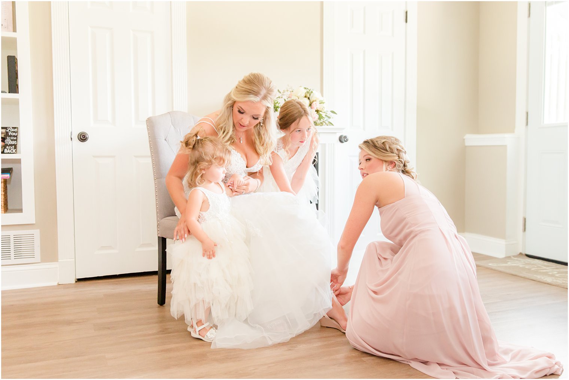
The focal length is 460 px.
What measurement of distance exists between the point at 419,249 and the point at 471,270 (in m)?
0.26

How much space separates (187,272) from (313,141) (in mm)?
1106

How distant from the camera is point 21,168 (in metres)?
2.98

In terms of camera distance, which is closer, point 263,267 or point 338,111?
point 263,267

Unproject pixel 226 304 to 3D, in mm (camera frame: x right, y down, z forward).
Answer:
(-252, 501, 2014)

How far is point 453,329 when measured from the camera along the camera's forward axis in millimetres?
1724

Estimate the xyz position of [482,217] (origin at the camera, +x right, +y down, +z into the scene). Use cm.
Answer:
(181, 25, 421)

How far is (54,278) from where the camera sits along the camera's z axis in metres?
3.09

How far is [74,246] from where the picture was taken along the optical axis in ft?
10.2

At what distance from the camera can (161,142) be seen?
103 inches

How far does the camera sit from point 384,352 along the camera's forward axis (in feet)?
6.15

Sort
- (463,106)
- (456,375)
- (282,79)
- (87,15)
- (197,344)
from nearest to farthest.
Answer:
(456,375), (197,344), (87,15), (282,79), (463,106)

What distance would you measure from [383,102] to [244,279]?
2531 millimetres

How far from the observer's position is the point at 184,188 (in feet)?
7.80

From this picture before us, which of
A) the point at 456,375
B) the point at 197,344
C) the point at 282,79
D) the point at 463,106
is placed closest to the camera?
the point at 456,375

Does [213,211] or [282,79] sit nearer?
[213,211]

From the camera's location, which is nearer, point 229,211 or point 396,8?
point 229,211

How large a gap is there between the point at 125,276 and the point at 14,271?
692mm

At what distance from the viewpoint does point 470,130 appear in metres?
4.36

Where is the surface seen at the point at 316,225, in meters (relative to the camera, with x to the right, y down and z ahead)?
(0.15, 0.17, 2.20)

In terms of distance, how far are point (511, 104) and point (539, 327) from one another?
2.40 m

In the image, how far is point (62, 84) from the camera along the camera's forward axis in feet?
9.95

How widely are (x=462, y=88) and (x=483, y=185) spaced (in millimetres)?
922
